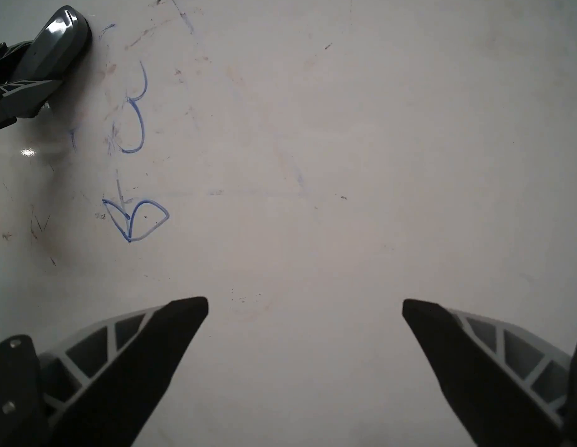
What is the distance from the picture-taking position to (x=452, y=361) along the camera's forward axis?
0.249 feet

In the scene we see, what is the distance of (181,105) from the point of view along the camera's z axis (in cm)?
25.0

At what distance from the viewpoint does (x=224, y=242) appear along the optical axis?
26.0 centimetres

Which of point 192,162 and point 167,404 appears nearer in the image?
point 192,162

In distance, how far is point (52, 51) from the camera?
9.91 inches

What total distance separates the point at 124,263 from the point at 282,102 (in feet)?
0.74

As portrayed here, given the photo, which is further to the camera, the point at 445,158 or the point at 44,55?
the point at 44,55

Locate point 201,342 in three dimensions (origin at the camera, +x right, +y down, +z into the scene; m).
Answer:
(-0.085, 0.114, 0.290)

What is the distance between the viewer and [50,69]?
0.848 ft

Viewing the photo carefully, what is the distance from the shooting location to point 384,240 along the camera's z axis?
0.21 metres

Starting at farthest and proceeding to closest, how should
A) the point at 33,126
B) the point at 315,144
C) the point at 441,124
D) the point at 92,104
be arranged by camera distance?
1. the point at 33,126
2. the point at 92,104
3. the point at 315,144
4. the point at 441,124

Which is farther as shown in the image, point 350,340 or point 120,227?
point 120,227

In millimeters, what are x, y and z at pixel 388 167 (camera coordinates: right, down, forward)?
(68, -39, 204)

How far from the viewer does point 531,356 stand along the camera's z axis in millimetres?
63

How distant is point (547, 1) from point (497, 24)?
0.135 feet

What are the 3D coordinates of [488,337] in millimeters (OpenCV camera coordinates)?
(52, 30, 72)

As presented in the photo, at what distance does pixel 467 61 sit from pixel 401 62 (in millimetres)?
42

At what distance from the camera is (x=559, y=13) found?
146 mm

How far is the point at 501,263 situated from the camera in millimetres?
189

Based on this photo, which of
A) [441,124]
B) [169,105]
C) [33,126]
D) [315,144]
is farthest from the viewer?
[33,126]

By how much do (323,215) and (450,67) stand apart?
0.429ft

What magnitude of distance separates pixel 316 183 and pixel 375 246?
6.3 cm

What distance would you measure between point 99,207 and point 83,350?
0.28 metres
